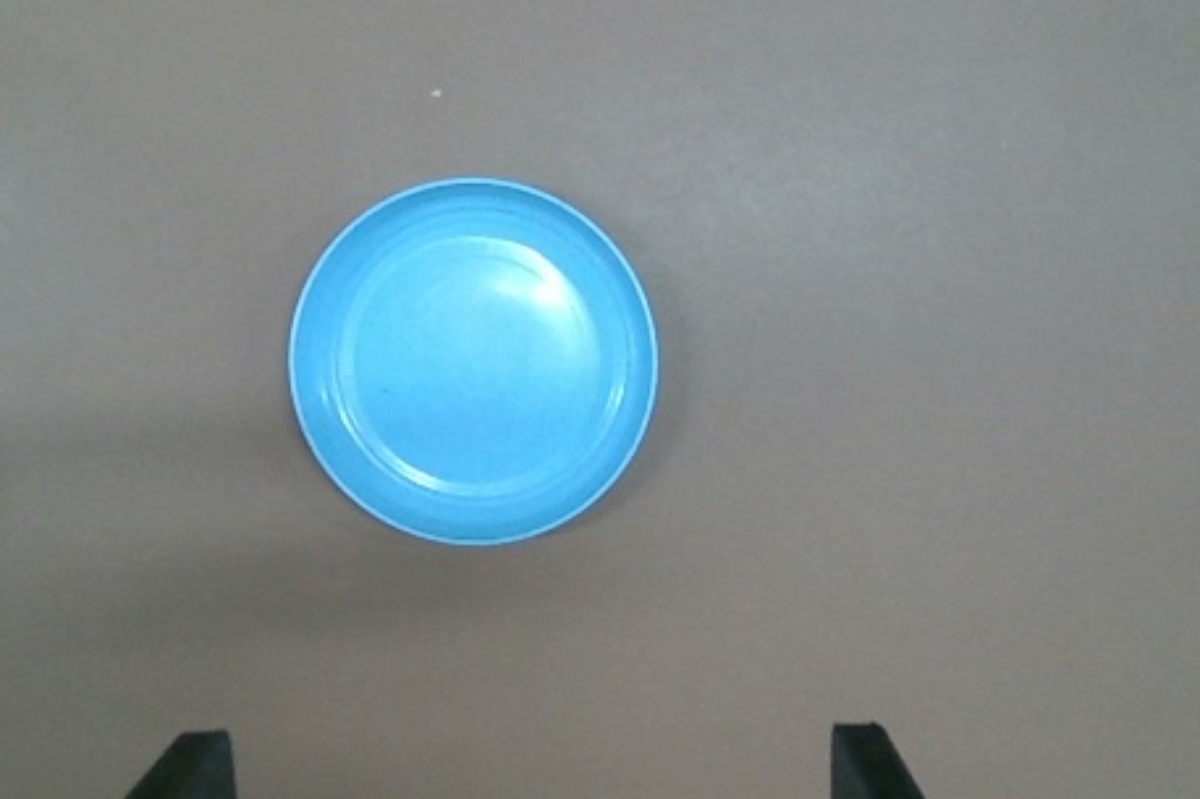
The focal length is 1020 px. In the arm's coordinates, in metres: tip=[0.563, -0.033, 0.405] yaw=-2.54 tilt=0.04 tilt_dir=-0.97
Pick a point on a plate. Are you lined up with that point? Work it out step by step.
Plate: at (475, 344)
Spot straight below the gripper: (574, 429)
Gap right in the picture ≈ -0.054 m
Gap up in the picture ≈ 0.047 m
Picture right, in the arm's axes = (cos(yaw), sin(yaw)) = (cos(-2.54), sin(-2.54)) = (-0.824, -0.566)
Picture up, in the arm's axes = (-sin(yaw), cos(yaw)) = (0.566, -0.824)
Move = gap right × picture right + gap up × picture up = -0.054 × (-0.824, -0.566) + 0.047 × (0.566, -0.824) = (0.071, -0.008) m
Target = tip + move = (0.563, -0.033) + (0.071, -0.008) = (0.634, -0.041) m
Length of the move = √(0.071² + (-0.008)²) = 0.071 m
Lined up (within 0.02 m)? 0.071 ≥ 0.02, so no
